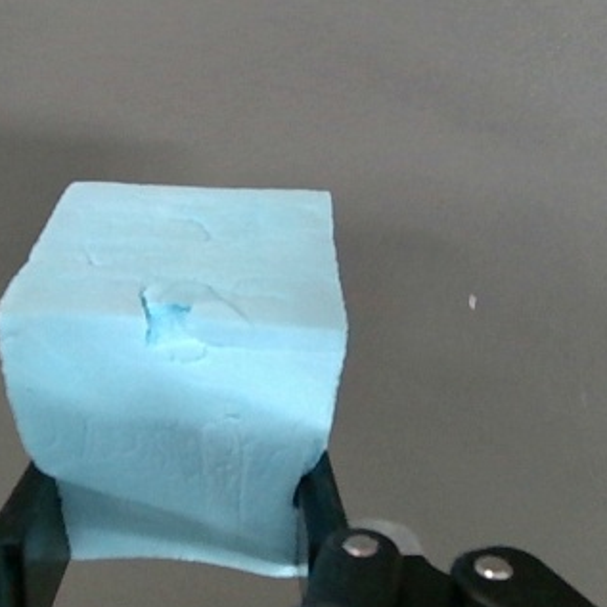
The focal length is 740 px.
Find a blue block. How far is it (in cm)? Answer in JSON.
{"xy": [171, 324], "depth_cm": 12.8}
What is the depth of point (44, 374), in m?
0.132
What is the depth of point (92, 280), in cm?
13.7
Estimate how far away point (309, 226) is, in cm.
15.7
